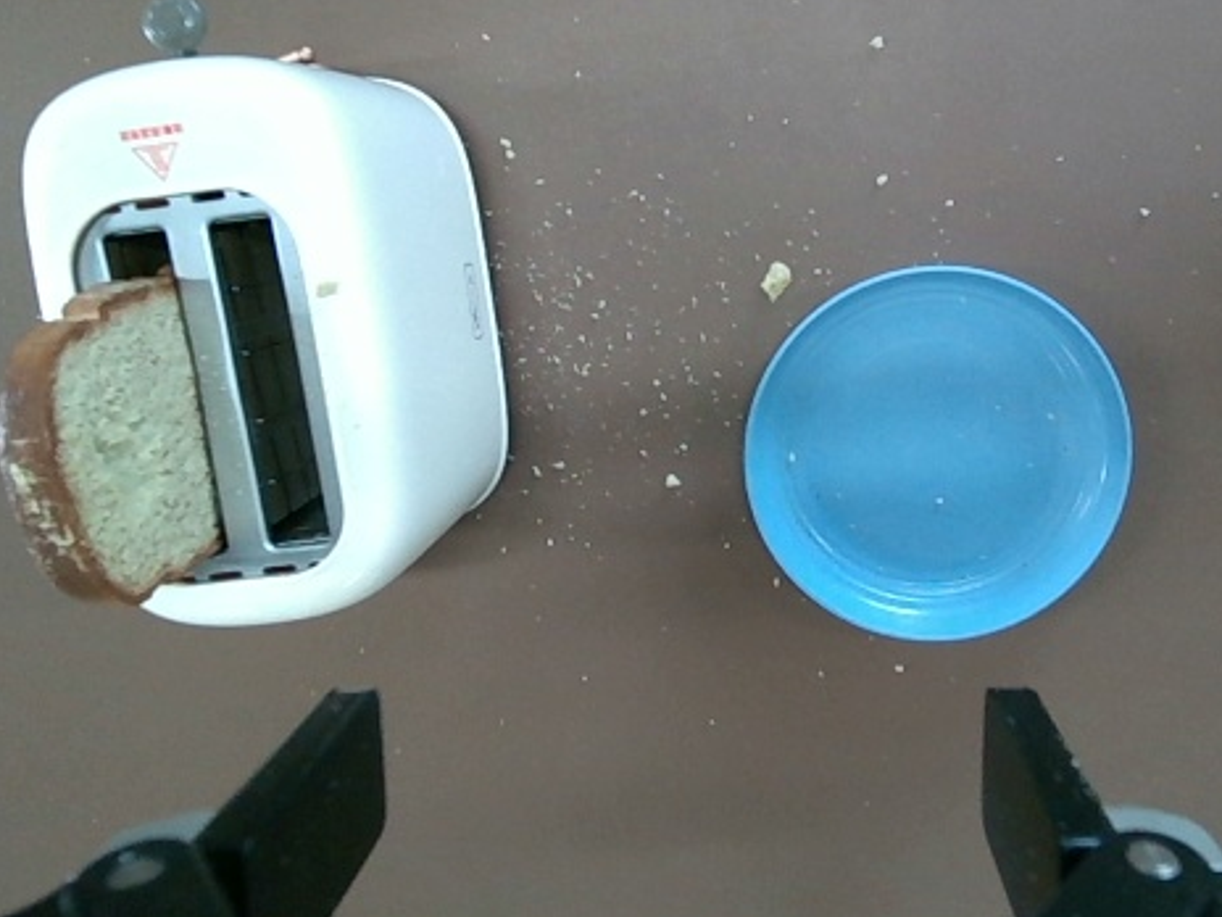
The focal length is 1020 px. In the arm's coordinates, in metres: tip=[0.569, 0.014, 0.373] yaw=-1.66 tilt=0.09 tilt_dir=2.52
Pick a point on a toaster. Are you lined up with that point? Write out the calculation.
Toaster: pixel (306, 206)
Where the gripper would land: (764, 325)
Offset right in the picture ≈ -0.164 m
Offset up in the picture ≈ 0.073 m
Picture right, in the arm's axes = (cos(yaw), sin(yaw)) = (cos(-1.66), sin(-1.66)) = (-0.089, -0.996)
Picture up, in the arm's axes = (-sin(yaw), cos(yaw)) = (0.996, -0.089)
Move = offset right × picture right + offset up × picture up = -0.164 × (-0.089, -0.996) + 0.073 × (0.996, -0.089) = (0.087, 0.157) m
Goal = tip + move = (0.569, 0.014) + (0.087, 0.157) = (0.656, 0.171) m
Distance to move = √(0.087² + 0.157²) = 0.179 m
Lined up (within 0.02 m)? 0.179 ≥ 0.02, so no
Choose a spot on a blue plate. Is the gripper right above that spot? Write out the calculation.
Blue plate: pixel (938, 446)
Where the gripper would land: (764, 325)
Offset right in the picture ≈ 0.091 m
Offset up in the picture ≈ -0.065 m
Picture right, in the arm's axes = (cos(yaw), sin(yaw)) = (cos(-1.66), sin(-1.66)) = (-0.089, -0.996)
Picture up, in the arm's axes = (-sin(yaw), cos(yaw)) = (0.996, -0.089)
Move = offset right × picture right + offset up × picture up = 0.091 × (-0.089, -0.996) + (-0.065) × (0.996, -0.089) = (-0.073, -0.085) m
Goal = tip + move = (0.569, 0.014) + (-0.073, -0.085) = (0.496, -0.071) m
Distance to move = √((-0.073)² + (-0.085)²) = 0.112 m
Lined up (within 0.02 m)? 0.112 ≥ 0.02, so no
